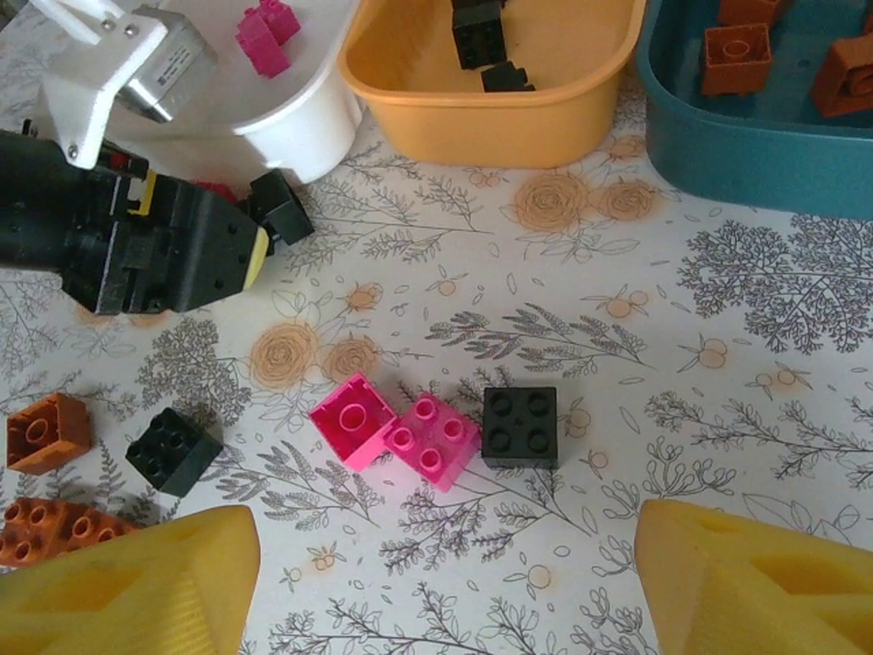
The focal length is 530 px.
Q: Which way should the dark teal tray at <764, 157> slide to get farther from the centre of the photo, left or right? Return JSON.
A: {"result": "right"}
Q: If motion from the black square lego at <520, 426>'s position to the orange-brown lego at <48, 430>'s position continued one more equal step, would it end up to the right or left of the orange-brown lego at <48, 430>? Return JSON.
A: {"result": "left"}
